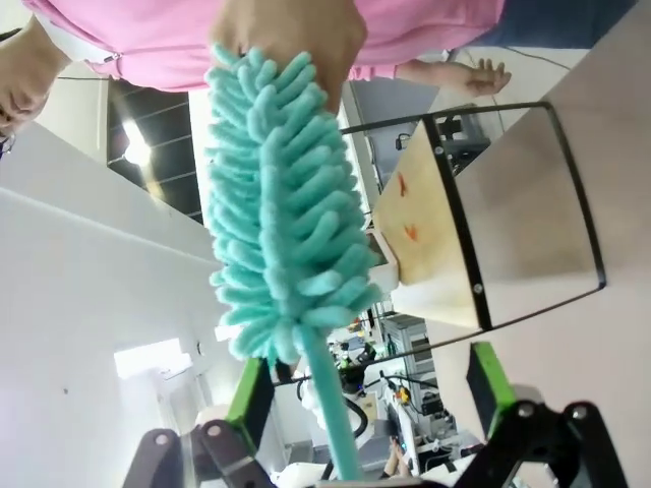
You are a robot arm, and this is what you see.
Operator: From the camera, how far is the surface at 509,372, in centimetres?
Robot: 55.0 cm
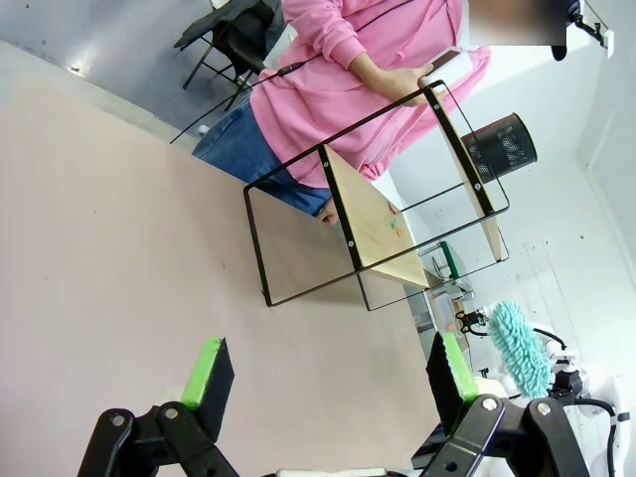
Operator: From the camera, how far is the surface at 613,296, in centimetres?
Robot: 295.9 cm
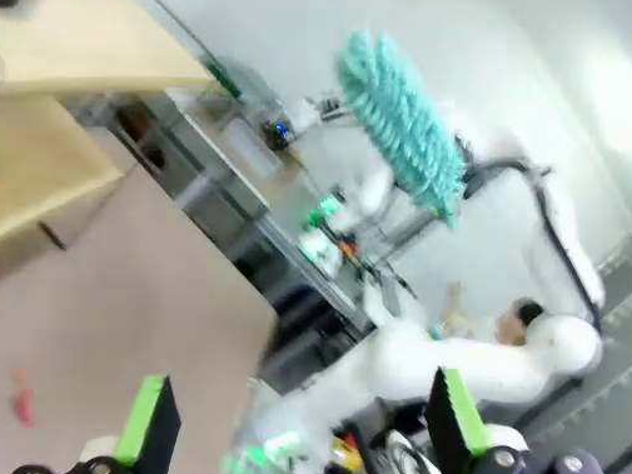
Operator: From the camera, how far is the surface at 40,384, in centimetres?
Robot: 44.6 cm
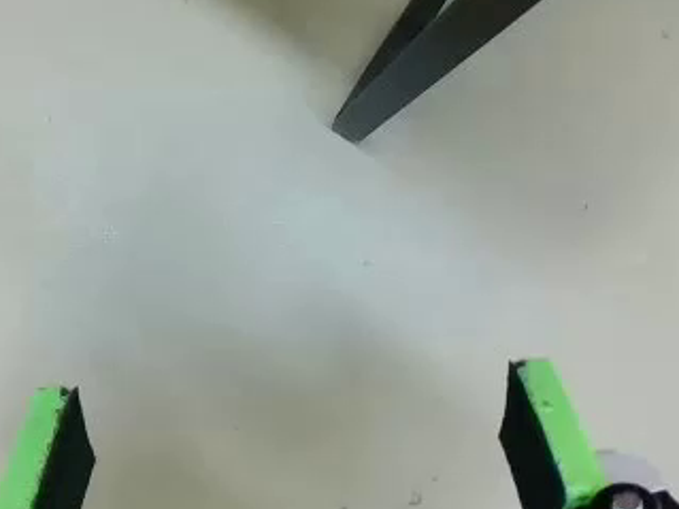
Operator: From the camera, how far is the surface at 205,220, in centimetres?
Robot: 23.6 cm
